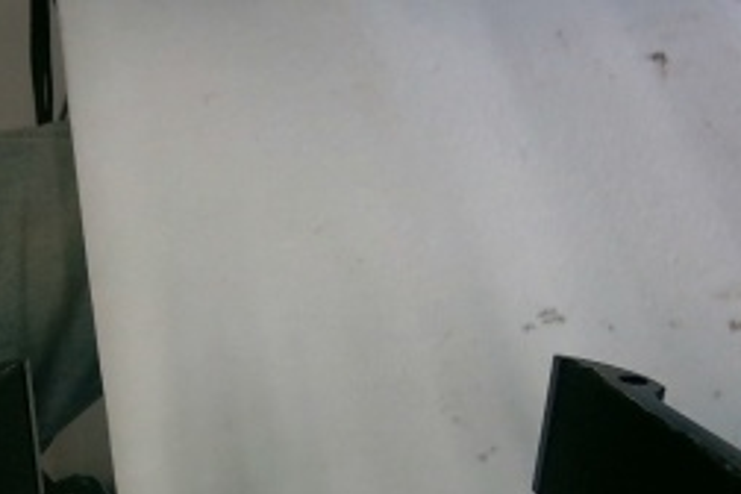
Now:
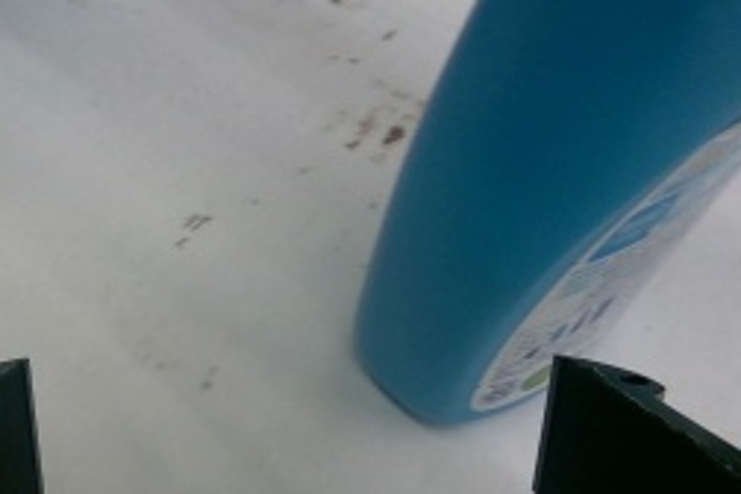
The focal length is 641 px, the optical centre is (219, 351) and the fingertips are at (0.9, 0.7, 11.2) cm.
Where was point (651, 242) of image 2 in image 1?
out of view
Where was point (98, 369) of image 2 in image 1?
[409, 392]
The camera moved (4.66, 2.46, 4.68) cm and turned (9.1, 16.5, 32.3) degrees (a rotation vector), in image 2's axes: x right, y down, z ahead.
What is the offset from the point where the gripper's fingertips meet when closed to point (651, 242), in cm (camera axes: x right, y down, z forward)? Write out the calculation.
Match in image 1: out of view, so can't triangulate
Depth by eye ≈ 12.8 cm
Right of the camera = (x − centre x) × depth ÷ focal length = (651 − 219) × 12.8 ÷ 641 = 8.6 cm
Down from the camera = (y − centre y) × depth ÷ focal length = (242 − 351) × 12.8 ÷ 641 = -2.2 cm
From the fingertips = (right, down, depth) − fingertips = (8.6, -2.2, 12.8) − (0.9, 0.7, 11.2) = (7.7, -2.9, 1.6) cm
Between the fingers? no
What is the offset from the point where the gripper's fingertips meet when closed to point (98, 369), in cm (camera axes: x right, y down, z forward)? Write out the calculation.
Match in image 1: (409, 392)
Lens distortion: small
Corrected for the turn = (409, 392) rotated by (-9.1, -16.5, -32.3) degrees = (250, 432)
Parallax in x = 250 − 98 = 152 px
Pixels from centre = 250 − 219 = 31 px
Depth = (focal length × move right − pixels from centre × move ahead) ÷ parallax = (641 × 4.66 − 31 × 4.68) ÷ 152 = (2987.06 − 145.08) ÷ 152 = 2841.98 ÷ 152 = 18.7 cm
Right of the camera = (x − centre x) × depth ÷ focal length = (98 − 219) × 18.7 ÷ 641 = -3.5 cm
Down from the camera = (y − centre y) × depth ÷ focal length = (369 − 351) × 18.7 ÷ 641 = 0.5 cm
From the fingertips = (right, down, depth) − fingertips = (-3.5, 0.5, 18.7) − (0.9, 0.7, 11.2) = (-4.4, -0.2, 7.5) cm
Between the fingers? no
